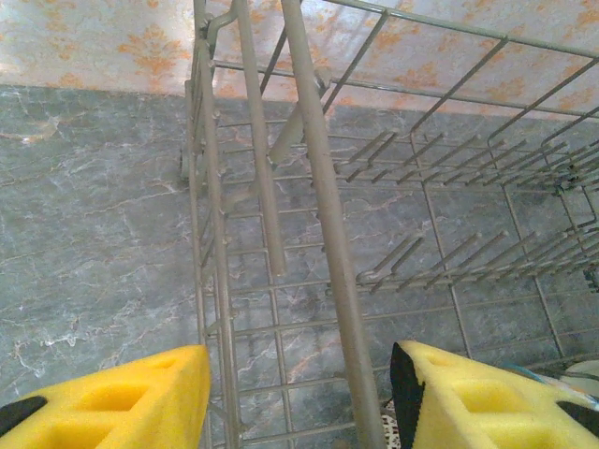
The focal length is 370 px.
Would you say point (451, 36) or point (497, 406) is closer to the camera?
point (497, 406)

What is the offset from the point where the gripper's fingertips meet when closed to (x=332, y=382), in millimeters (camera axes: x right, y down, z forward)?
(30, 95, 210)

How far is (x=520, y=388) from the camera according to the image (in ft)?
0.217

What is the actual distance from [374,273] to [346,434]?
0.139m

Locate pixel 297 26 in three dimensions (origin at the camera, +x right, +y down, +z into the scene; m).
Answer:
(0.001, -0.056, 0.103)

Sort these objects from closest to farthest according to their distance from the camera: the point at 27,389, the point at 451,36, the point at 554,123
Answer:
the point at 27,389
the point at 451,36
the point at 554,123

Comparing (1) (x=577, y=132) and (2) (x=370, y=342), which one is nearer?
(2) (x=370, y=342)

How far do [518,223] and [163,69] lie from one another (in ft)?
1.425

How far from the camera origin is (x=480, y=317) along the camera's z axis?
0.376 meters

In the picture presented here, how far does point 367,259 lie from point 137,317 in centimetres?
20.9

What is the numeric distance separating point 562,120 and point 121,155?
24.80 inches

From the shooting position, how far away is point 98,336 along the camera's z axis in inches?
10.26

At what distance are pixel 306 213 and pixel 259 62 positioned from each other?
15.5cm

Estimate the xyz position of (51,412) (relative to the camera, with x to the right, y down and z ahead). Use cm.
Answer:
(-4.1, 3.1, 6.1)

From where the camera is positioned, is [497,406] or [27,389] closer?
[497,406]

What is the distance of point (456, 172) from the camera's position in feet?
1.447

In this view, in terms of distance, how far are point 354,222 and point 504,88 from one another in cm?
29.5

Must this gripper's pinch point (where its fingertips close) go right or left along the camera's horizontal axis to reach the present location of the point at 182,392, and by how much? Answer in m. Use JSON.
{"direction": "left", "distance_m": 0.025}

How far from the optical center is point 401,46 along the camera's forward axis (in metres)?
0.374

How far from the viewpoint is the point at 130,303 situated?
0.276 meters

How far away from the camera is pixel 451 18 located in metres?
0.352

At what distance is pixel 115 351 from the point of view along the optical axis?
0.855 feet

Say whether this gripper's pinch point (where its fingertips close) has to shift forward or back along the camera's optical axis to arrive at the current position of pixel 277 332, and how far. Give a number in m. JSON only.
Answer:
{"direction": "forward", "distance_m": 0.208}

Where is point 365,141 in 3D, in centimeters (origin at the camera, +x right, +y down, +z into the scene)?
(8.0, -9.4, 41.5)

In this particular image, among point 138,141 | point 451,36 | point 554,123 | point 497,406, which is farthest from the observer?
point 554,123

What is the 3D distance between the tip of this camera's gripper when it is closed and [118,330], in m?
0.220

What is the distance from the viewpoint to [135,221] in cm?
29.9
